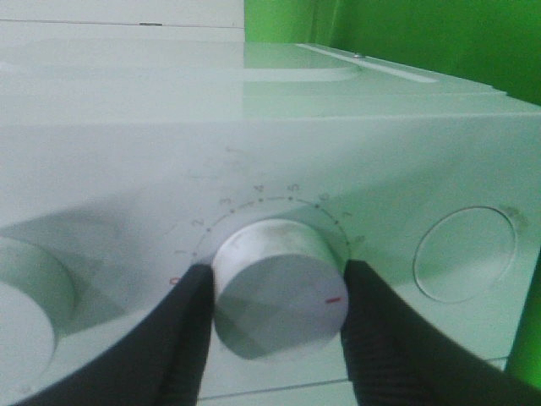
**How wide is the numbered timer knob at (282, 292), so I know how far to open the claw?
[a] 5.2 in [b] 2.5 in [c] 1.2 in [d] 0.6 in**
c

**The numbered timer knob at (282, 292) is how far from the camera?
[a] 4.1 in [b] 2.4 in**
a

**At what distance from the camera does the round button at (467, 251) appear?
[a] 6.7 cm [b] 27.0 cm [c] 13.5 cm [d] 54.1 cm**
c

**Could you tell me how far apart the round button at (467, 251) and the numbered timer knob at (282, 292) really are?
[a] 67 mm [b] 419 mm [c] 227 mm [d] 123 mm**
a

